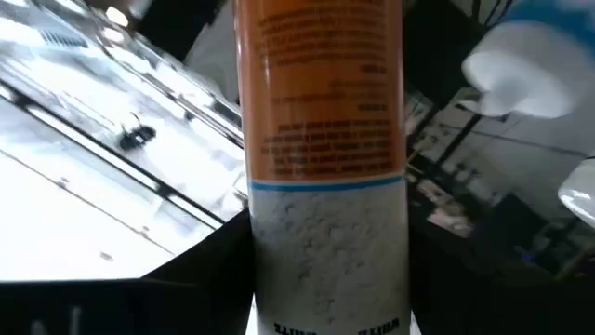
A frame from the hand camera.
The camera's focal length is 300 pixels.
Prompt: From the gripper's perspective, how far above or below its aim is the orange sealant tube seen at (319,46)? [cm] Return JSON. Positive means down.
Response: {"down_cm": -5.9}

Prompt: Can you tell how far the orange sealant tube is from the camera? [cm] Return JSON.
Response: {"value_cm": 7.4}

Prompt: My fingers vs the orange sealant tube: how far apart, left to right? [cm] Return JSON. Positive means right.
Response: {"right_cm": -0.5}

